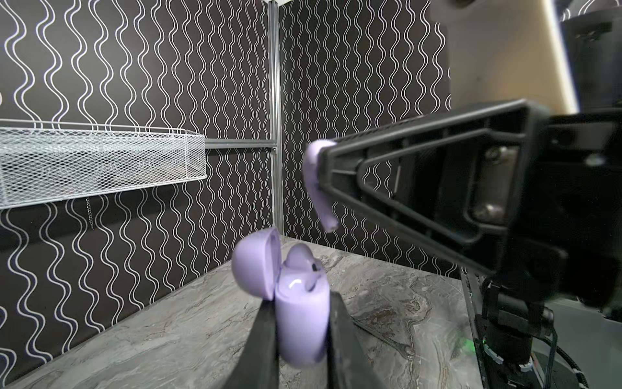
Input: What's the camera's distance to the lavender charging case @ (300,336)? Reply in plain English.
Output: Approximately 2.8 in.
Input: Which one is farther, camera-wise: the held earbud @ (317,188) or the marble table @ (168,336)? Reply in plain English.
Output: The marble table is further.
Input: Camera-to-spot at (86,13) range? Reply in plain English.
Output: 18.3 in, roughly.
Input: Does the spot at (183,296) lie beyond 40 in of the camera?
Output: no
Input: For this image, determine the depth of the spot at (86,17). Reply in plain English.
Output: Around 18.4 in.
